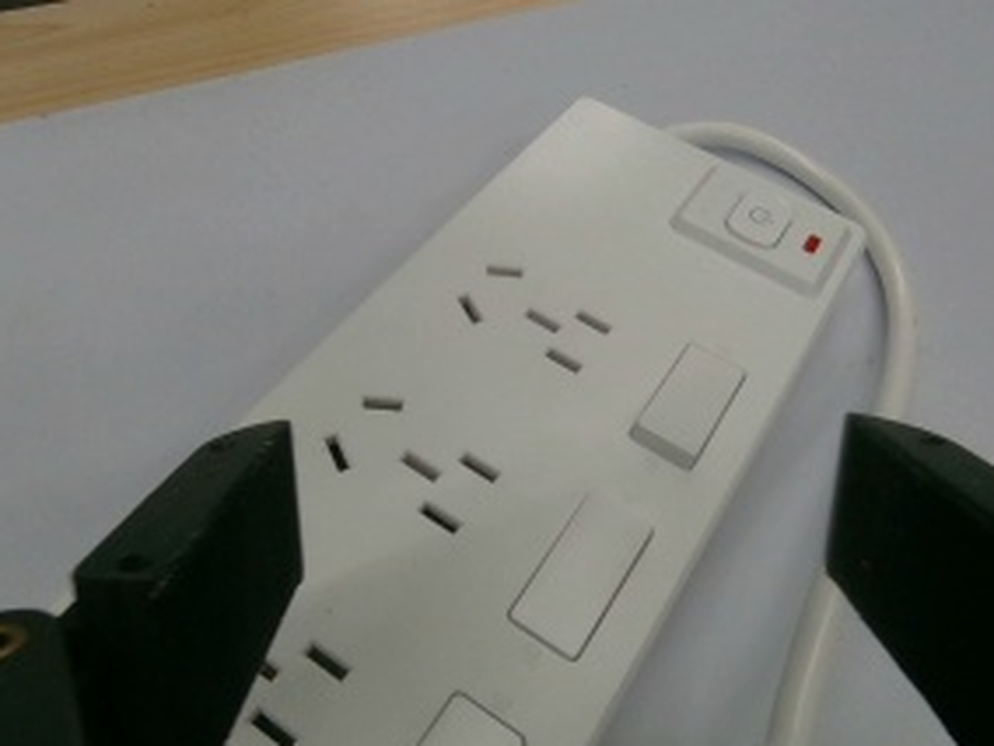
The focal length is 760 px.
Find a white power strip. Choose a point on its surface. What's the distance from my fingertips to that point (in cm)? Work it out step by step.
Where the fingertips would meet: pixel (551, 471), depth ≈ 11.4 cm
White power strip: pixel (530, 408), depth ≈ 15.3 cm
Forward = object depth − fingertip depth = 15.3 − 11.4 = 3.9 cm
Right of the fingertips ≈ -0.1 cm
Down from the fingertips ≈ -1.0 cm
Distance = √(forward² + right² + down²) = √(3.9² + (-0.1)² + (-1.0)²) = 4.0 cm
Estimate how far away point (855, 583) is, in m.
0.095
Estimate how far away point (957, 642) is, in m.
0.077
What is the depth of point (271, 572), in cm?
8.8
